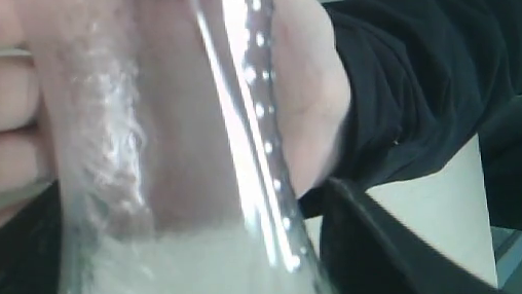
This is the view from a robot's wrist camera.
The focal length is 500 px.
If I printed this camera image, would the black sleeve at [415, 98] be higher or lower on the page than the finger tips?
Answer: Higher.
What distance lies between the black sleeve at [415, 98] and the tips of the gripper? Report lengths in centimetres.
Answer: 16.5 cm.
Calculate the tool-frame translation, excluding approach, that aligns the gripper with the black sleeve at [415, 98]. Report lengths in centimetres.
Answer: Right 10.0 cm, then down 2.4 cm.
